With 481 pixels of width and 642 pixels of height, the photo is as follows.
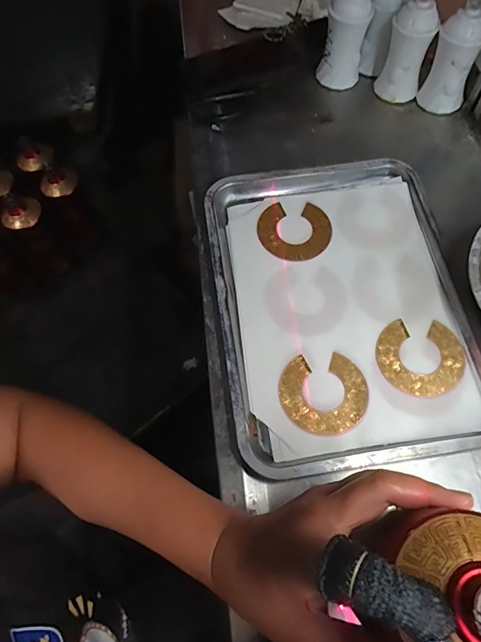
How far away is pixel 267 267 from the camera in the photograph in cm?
44.5

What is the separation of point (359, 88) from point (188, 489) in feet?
1.947

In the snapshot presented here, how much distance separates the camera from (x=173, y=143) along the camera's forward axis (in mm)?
1202

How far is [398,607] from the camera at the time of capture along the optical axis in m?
0.155

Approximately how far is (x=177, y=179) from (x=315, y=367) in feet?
3.323

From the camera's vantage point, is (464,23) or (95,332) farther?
(95,332)

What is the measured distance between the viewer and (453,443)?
0.345 m

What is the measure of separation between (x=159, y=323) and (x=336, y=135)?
510 mm

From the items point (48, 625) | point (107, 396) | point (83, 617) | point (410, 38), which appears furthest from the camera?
point (107, 396)

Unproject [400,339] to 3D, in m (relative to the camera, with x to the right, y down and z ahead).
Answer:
(0.163, 0.020, 0.402)

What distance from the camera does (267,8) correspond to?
67.0cm

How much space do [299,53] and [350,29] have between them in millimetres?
96

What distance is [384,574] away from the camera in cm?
15.9

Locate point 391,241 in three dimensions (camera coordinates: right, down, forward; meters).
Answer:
(0.171, -0.089, 0.454)

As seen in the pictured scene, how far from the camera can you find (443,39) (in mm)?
513

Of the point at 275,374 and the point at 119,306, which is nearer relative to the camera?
the point at 275,374

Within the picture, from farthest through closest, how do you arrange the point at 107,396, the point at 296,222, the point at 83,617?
the point at 107,396 → the point at 296,222 → the point at 83,617

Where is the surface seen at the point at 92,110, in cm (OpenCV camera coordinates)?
(-44.9, -63.5, 128.3)

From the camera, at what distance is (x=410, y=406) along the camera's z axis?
14.54 inches

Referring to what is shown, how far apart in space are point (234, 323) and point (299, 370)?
81 millimetres

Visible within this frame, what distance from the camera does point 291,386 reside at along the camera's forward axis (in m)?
0.382

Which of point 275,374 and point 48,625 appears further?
point 275,374

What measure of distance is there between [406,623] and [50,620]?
18.7 centimetres
